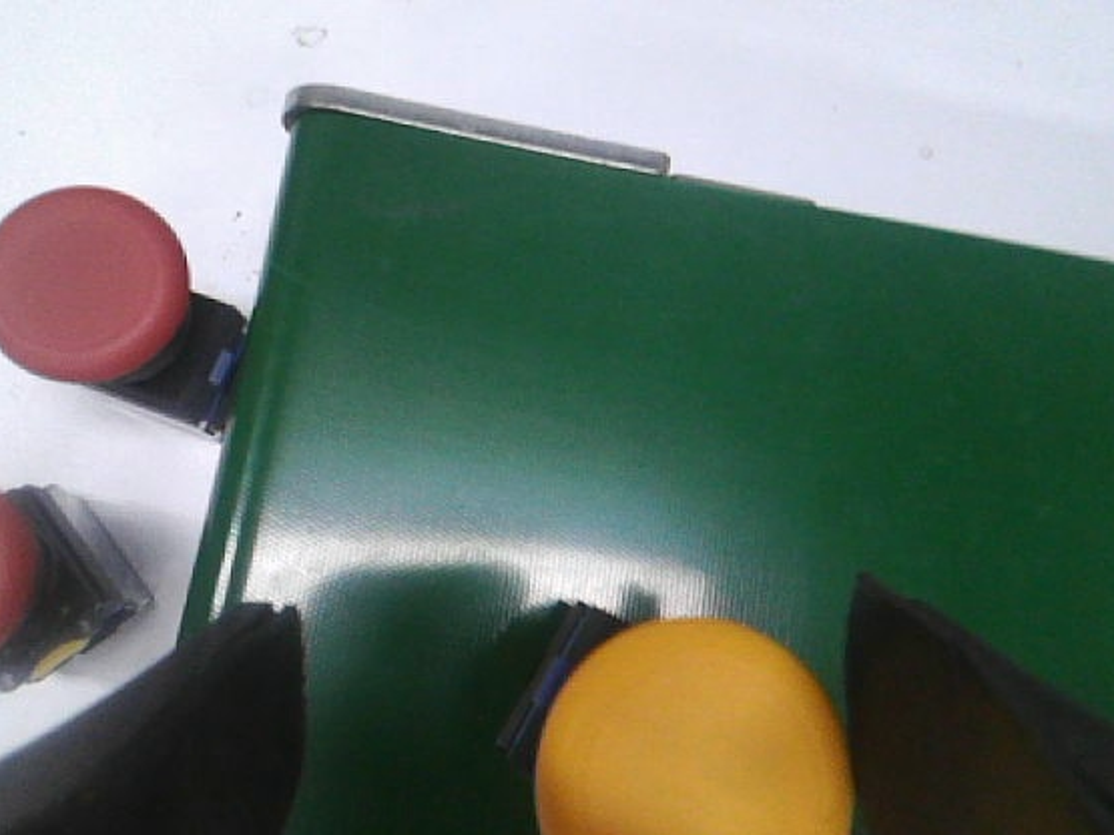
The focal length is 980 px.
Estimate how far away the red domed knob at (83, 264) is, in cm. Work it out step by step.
Actual size ≈ 3.8 cm
Opposite edges: (83, 187), (83, 380)
Apparent size = 380 - 187 = 193 px
Distance from the camera = focal length × actual size / apparent size = 980 × 3.8 / 193 = 19.3 cm
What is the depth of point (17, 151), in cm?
26.6
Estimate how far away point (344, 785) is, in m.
0.18
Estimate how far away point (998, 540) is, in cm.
20.4
